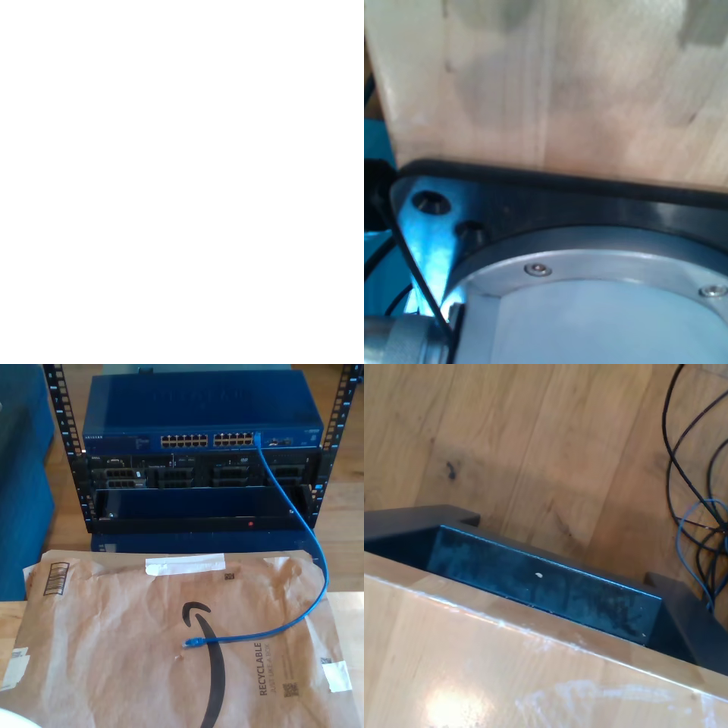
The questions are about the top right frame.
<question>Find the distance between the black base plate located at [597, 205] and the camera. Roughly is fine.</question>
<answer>13 centimetres.</answer>
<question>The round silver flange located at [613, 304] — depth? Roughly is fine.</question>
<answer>13 centimetres.</answer>
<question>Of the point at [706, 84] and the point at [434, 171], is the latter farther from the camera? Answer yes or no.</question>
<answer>Yes.</answer>
